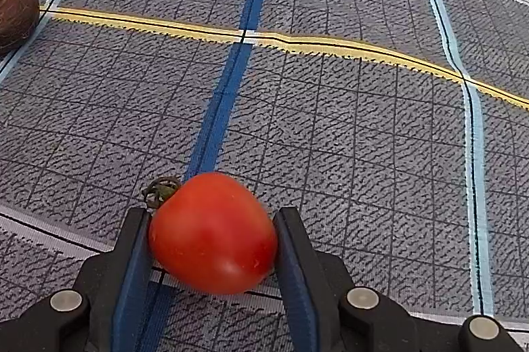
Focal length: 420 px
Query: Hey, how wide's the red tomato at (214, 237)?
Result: about 1.3 inches
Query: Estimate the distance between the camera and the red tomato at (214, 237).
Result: about 3.9 inches
